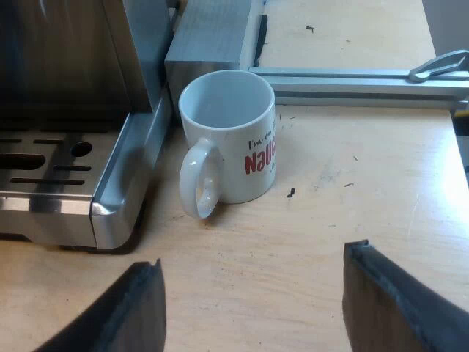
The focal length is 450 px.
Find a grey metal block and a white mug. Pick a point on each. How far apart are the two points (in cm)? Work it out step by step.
Grey metal block: at (215, 38), depth ≈ 47.0 cm
White mug: at (227, 106), depth ≈ 42.3 cm
Gap across the image ≈ 8.0 cm
Depth gap = 47.0 − 42.3 = 4.7 cm
Straight-line distance = √(gap across the image² + depth gap²) = √(8.0² + 4.7²) = 9.3 cm
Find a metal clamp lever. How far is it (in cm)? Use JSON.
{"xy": [453, 61], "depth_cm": 47.8}
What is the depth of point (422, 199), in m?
0.41
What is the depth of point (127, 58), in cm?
39.9
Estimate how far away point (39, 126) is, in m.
0.43
